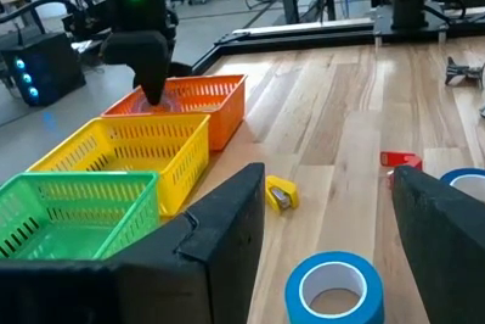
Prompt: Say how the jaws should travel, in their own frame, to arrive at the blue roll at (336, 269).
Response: Right 17 mm, down 128 mm and forward 116 mm.

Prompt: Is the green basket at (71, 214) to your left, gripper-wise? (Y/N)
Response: Y.

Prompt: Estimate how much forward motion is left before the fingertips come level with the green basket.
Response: 218 mm.

